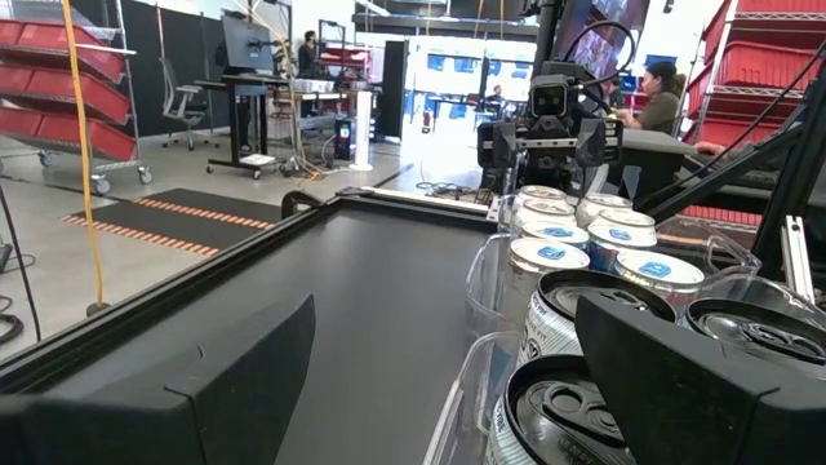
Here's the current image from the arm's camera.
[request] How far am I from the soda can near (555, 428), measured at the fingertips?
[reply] around 1.6 inches
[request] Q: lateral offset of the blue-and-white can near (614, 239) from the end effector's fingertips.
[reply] right by 5.5 inches
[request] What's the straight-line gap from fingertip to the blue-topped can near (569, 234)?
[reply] around 9.2 inches
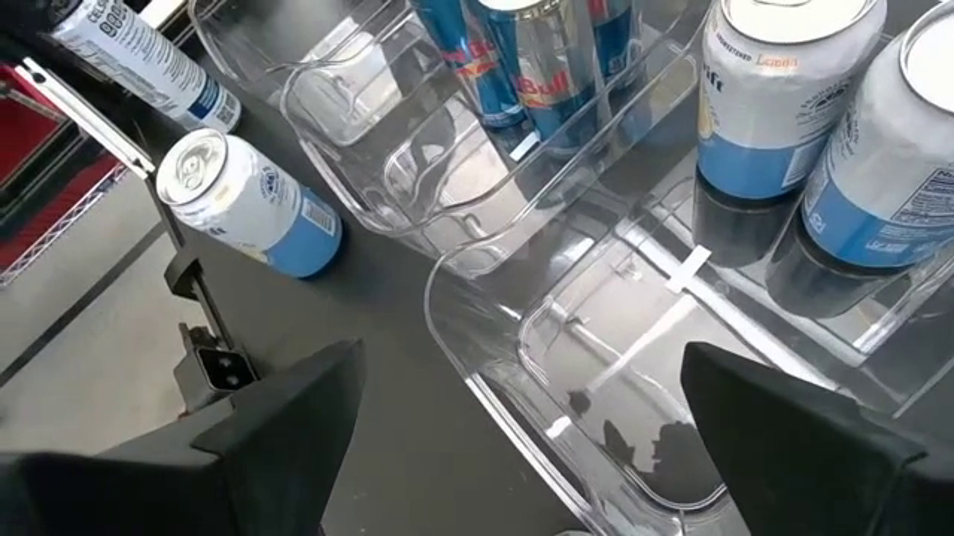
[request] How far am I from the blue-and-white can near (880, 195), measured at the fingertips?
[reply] around 7.3 inches
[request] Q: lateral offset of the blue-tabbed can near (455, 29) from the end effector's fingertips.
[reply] left by 1.0 inches
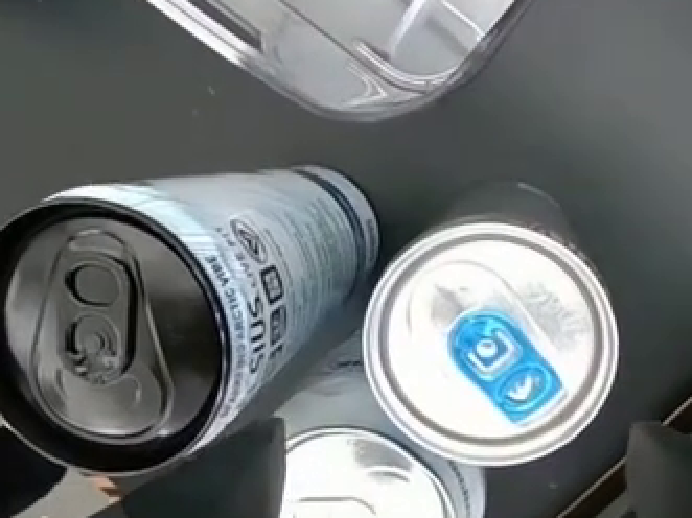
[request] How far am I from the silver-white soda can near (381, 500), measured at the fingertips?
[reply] around 2.7 inches
